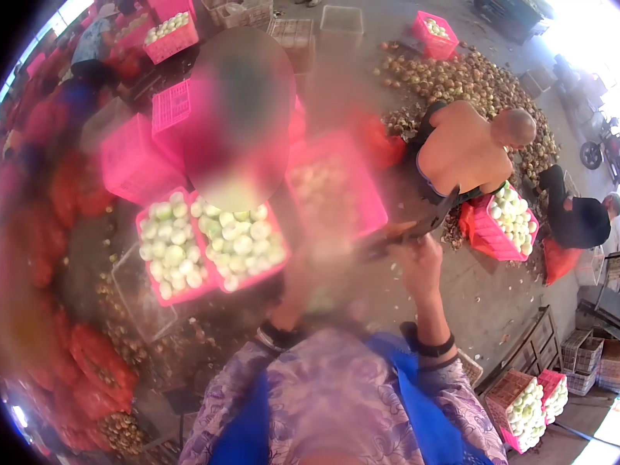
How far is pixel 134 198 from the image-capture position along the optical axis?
1.19m

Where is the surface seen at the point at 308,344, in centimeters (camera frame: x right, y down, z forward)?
(-0.5, 21.5, 42.4)

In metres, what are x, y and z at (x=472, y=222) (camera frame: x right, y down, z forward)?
(1.024, -0.069, 1.259)

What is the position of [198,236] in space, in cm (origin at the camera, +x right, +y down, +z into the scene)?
(-53.4, 1.6, 105.0)

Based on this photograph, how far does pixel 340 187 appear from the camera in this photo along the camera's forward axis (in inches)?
48.33

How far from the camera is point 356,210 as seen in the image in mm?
1200

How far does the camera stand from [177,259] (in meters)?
0.96

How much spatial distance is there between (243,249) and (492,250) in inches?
59.43

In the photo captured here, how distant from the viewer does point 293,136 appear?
128.2cm

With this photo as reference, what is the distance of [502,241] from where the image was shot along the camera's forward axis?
1.16 meters

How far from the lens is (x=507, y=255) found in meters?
1.15

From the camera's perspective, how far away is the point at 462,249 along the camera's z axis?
4.331 feet

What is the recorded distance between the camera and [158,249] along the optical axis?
3.265ft

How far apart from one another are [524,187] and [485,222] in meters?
0.70

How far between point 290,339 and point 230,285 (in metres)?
0.61
